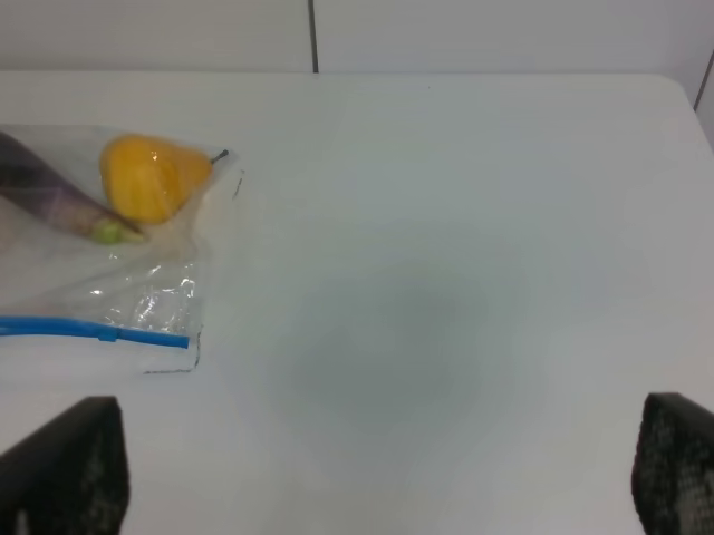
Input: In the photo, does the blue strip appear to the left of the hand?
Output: yes
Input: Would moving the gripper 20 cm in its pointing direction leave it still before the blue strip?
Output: yes
